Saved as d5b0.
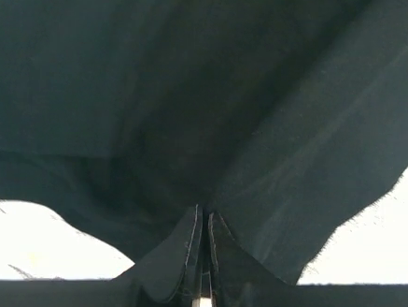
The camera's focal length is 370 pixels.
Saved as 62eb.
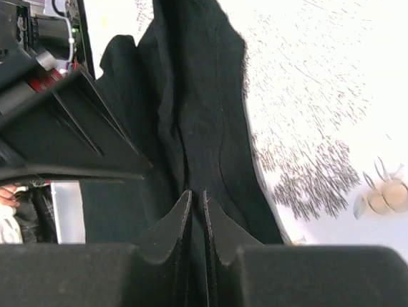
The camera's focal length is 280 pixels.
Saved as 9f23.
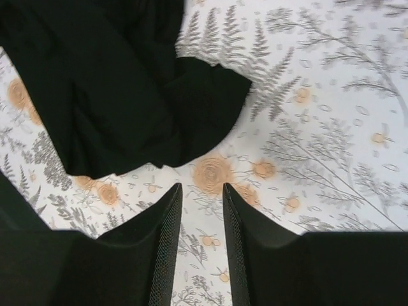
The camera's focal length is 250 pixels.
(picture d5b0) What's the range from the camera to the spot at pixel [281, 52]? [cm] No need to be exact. 21
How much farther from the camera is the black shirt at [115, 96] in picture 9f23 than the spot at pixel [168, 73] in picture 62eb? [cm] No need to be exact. 5
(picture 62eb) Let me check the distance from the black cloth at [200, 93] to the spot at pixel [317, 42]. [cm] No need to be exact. 8
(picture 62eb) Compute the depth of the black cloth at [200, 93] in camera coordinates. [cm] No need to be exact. 20
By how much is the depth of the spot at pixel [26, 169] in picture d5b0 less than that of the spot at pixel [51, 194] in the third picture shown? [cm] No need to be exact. 12
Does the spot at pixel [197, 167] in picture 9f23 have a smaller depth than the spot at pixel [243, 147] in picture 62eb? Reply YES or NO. NO.
